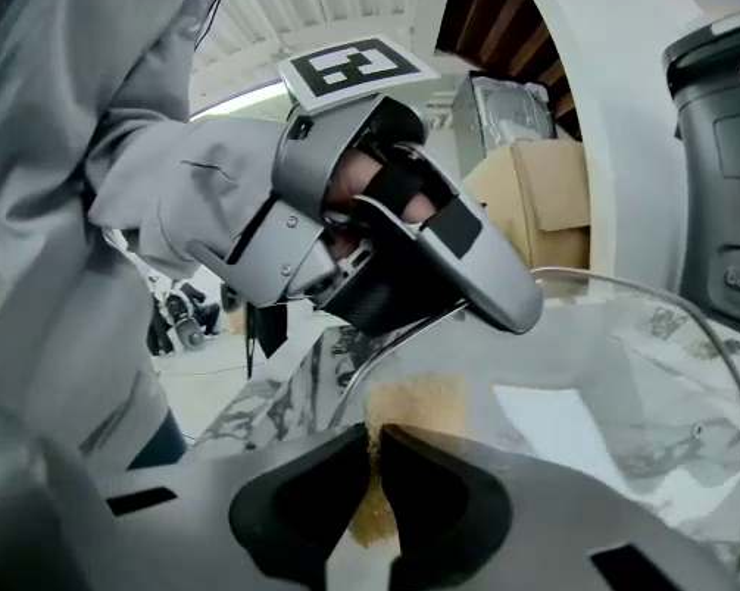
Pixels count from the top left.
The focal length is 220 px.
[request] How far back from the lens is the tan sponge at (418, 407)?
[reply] approximately 0.094 m
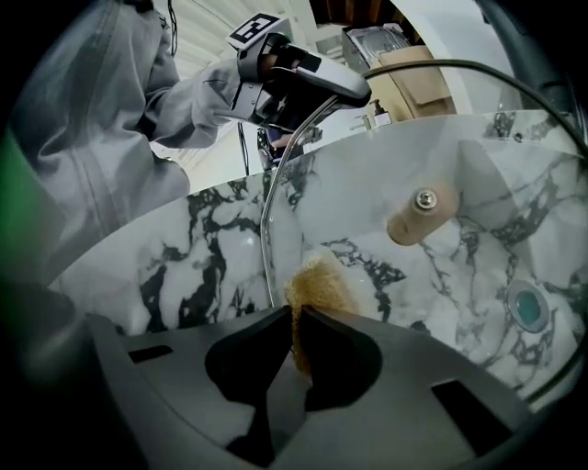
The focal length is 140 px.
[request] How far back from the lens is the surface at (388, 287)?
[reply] approximately 0.139 m
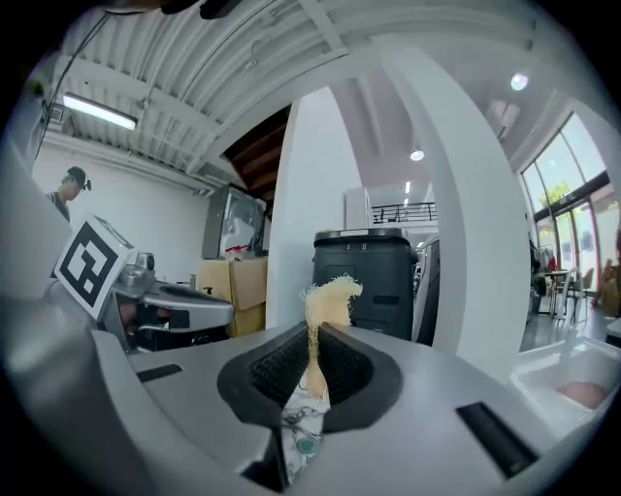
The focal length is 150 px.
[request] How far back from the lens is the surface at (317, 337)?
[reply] approximately 0.102 m
